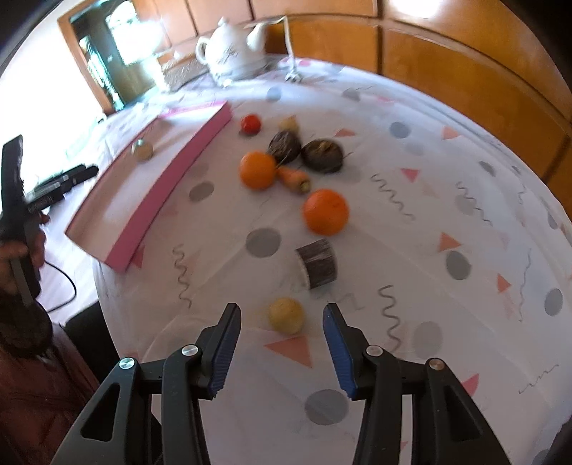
If I drew a straight line from the dark cylinder seen at column 317, row 264 to the small carrot seen at column 295, row 179, how long would it be? Tell me briefly.
=> Estimated: 92 mm.
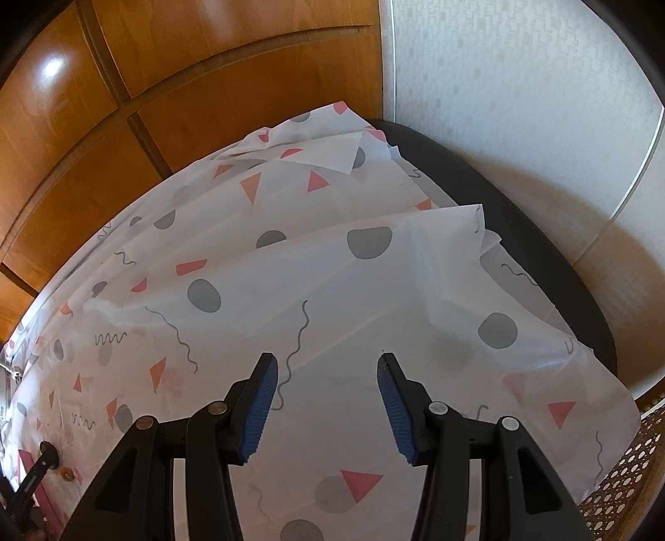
If I drew a straight line from the spot at column 219, row 111 to the spot at column 227, row 119, how long would it be? Tell me briefly.
=> Estimated: 19 mm.
